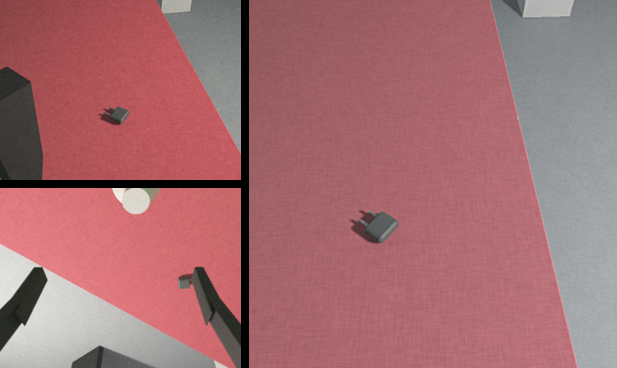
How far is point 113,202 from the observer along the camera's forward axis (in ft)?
1.263

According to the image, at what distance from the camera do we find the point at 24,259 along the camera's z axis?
4.892ft

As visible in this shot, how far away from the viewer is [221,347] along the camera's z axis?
0.788m

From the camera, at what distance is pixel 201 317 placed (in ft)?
2.139

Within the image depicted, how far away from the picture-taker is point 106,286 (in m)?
0.570

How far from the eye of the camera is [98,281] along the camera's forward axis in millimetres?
557

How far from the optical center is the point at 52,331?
219.4cm

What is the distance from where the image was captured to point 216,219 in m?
0.393
